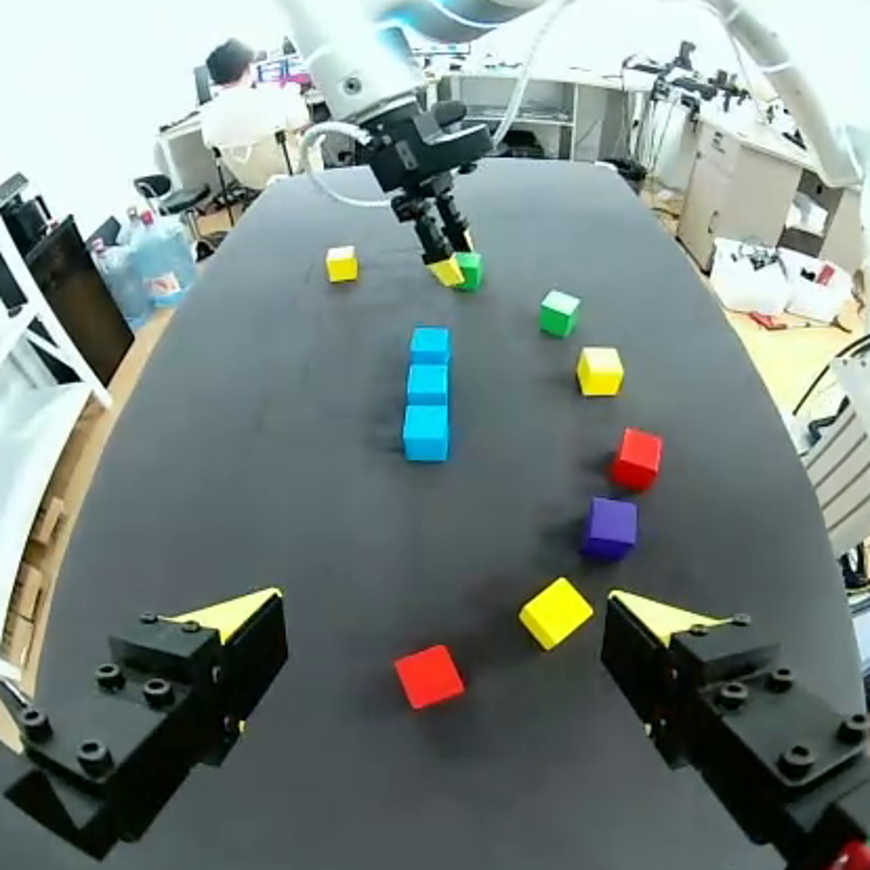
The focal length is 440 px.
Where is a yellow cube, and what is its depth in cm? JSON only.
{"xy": [555, 610], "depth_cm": 23.6}
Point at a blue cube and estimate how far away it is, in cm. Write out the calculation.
Pixel: (425, 421)
Endpoints: (426, 406), (426, 461)
Span in the image = 461 − 406 = 55 px
Physical span ≈ 4.0 cm
Distance from the camera = focal length × physical span ÷ span in the image = 440 × 4.0 ÷ 55 = 32.0 cm
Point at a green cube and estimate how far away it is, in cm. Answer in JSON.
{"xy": [560, 305], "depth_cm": 39.8}
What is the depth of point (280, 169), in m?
1.749
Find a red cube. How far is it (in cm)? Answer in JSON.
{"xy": [429, 677], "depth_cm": 21.7}
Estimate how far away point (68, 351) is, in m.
1.176
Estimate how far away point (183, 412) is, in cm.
37.9
